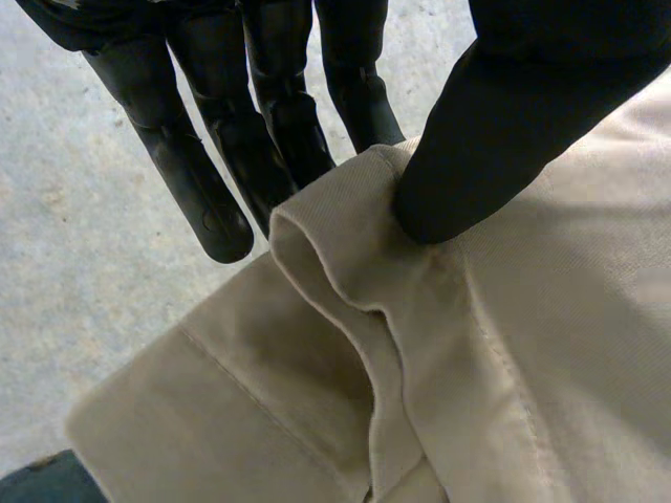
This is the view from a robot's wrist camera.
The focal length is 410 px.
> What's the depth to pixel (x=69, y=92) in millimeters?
~575 millimeters
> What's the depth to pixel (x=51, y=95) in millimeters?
~566 millimeters
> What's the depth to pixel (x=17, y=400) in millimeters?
~544 millimeters
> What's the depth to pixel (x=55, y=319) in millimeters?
~563 millimeters
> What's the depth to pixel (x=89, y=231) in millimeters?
~583 millimeters
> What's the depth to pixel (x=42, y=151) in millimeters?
~560 millimeters
